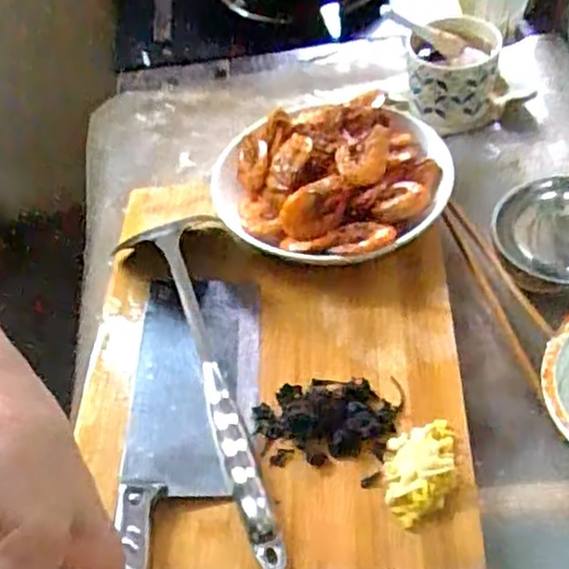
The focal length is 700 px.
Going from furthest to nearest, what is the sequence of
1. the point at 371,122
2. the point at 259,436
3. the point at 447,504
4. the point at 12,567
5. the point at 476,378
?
the point at 371,122, the point at 476,378, the point at 259,436, the point at 447,504, the point at 12,567

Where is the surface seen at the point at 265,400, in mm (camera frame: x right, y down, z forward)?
(-13, 85, 503)

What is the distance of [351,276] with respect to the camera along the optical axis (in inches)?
22.89

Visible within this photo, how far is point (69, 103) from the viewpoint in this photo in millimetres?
831

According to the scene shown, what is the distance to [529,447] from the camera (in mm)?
485

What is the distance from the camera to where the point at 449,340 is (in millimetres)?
525

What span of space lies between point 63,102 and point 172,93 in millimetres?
127

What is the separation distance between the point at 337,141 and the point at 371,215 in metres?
0.078

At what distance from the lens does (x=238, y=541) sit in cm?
45.1

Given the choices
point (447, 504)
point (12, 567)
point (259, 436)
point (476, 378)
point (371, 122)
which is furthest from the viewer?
point (371, 122)

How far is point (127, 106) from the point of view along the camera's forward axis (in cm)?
83.9

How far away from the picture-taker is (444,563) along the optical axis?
1.357ft

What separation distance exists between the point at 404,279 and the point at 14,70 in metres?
0.510

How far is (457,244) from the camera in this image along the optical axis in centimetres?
57.7

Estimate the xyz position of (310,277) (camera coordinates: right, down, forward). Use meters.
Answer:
(0.023, -0.004, 0.592)

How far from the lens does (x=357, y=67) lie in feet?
2.621

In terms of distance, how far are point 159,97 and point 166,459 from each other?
0.480m

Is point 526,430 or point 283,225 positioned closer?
point 526,430

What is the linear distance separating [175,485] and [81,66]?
1.752 ft

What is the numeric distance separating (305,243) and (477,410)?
0.185 m

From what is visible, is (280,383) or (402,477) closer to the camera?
(402,477)

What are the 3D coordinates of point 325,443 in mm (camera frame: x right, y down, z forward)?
(29, 111, 478)

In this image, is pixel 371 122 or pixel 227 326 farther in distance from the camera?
pixel 371 122
